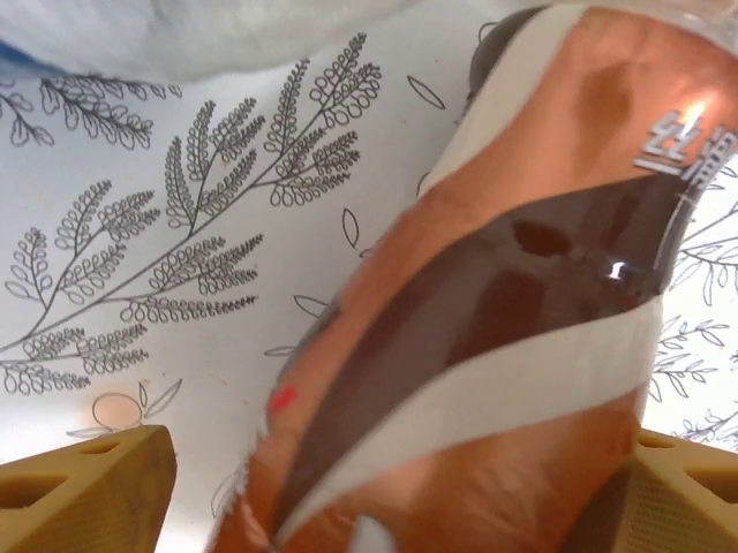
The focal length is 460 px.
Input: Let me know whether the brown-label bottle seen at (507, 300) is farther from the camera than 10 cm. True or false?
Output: false
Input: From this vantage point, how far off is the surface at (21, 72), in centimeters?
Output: ~7.7 cm
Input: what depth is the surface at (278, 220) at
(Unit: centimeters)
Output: ~9.0 cm
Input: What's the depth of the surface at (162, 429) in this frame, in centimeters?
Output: ~9.0 cm
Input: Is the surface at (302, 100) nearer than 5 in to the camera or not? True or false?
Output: true
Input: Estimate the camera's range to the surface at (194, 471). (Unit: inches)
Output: ~4.5 in
